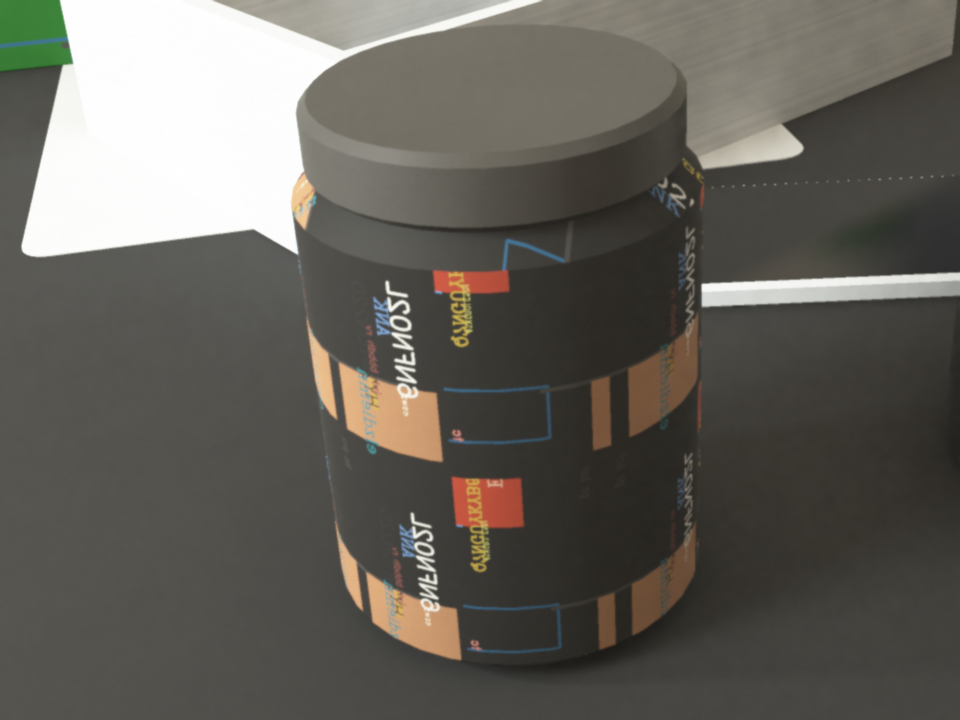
**how far away is the jar @ (506, 334) from the spot at pixel (231, 285)
Tell me briefly.**
Roughly 9.0 inches.

**how far away is the spot at pixel (287, 191) from the spot at pixel (639, 623)
Tell me briefly.**
Roughly 8.9 inches.

**how far away is the spot at pixel (450, 35) from the spot at pixel (602, 274)
Tell me briefly.**
Roughly 3.0 inches.

**how far away is the spot at pixel (712, 527) from the spot at pixel (441, 699)
Tell me briefly.**
Roughly 3.2 inches.

**Work out how far the jar @ (506, 334) is from the camera's viewpoint. Tell me briefly.**
Maybe 10.2 inches.

